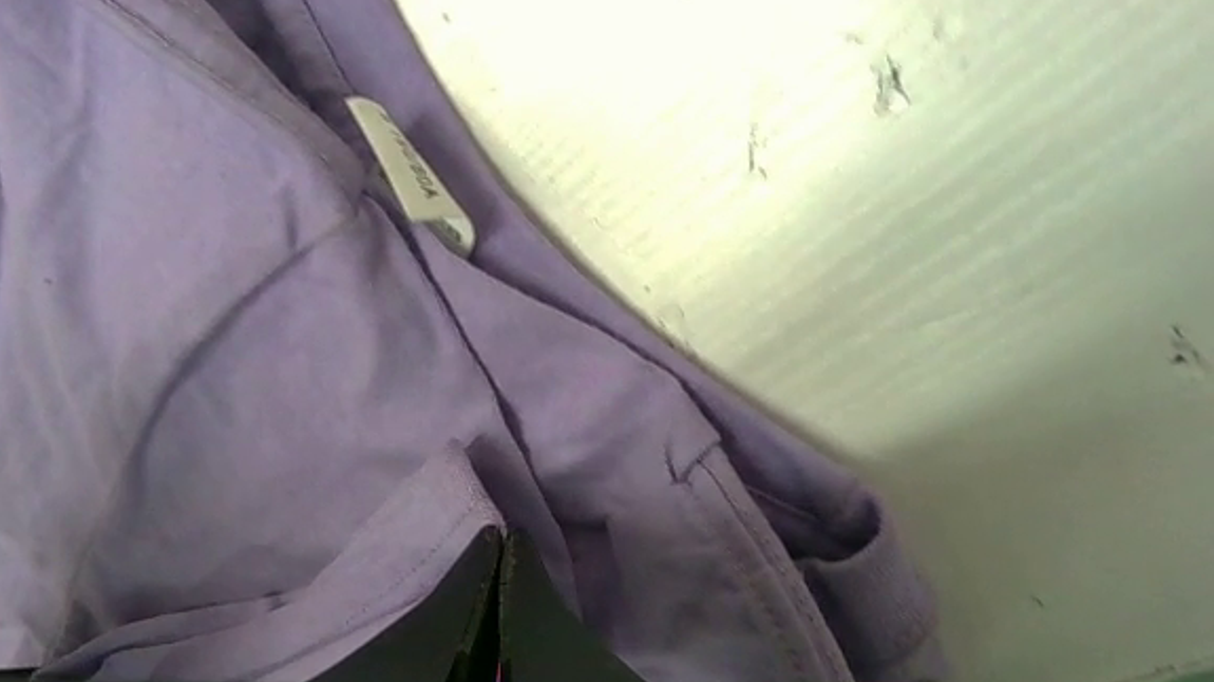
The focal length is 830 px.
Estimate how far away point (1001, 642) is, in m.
0.14
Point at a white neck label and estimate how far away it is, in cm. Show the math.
Position in the image: (406, 174)
Opposite edges: (348, 98), (467, 257)
Apparent span = sqrt((467 - 348)^2 + (257 - 98)^2) = 199 px
Actual span ≈ 3.4 cm
Distance = focal length * actual span / apparent span = 830 * 3.4 / 199 = 14.2 cm
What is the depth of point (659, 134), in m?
0.13
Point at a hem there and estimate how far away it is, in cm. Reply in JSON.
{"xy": [461, 505], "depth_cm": 16.4}
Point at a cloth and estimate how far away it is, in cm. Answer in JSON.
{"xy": [182, 360], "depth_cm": 18.6}
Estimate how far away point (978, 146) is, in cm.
11.5
